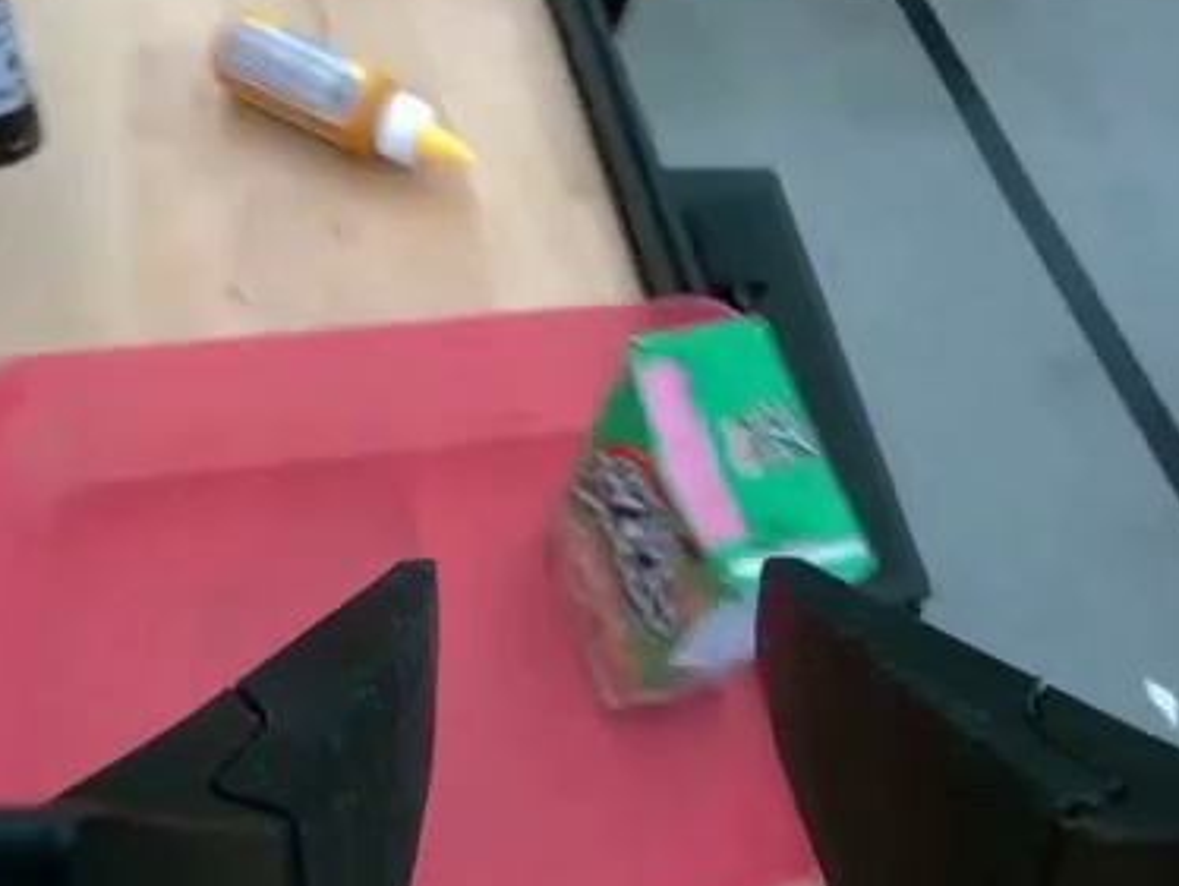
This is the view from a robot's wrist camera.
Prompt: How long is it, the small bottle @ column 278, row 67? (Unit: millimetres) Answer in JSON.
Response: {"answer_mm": 118}

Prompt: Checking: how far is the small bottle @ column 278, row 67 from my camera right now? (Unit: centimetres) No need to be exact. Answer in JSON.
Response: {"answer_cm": 43}

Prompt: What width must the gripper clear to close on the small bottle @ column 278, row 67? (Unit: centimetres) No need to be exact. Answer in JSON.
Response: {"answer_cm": 3}

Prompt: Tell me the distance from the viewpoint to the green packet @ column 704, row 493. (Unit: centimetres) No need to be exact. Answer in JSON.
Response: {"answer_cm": 25}

